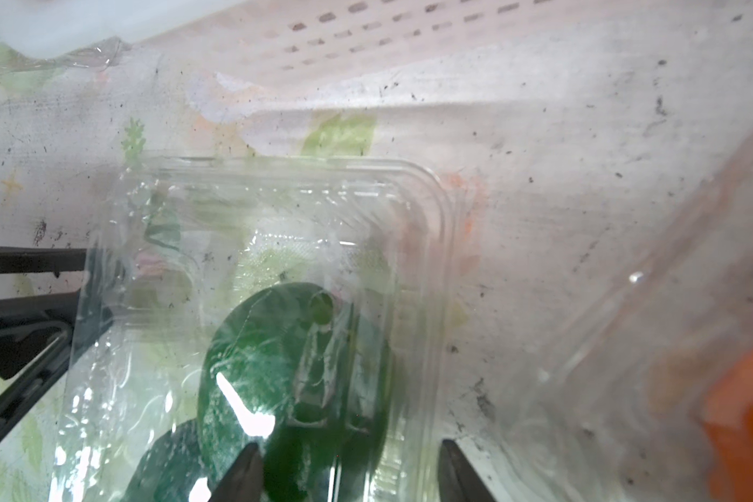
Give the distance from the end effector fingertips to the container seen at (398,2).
4.9 inches

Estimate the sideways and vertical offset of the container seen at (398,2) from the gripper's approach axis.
0.6 inches right, then 4.0 inches up

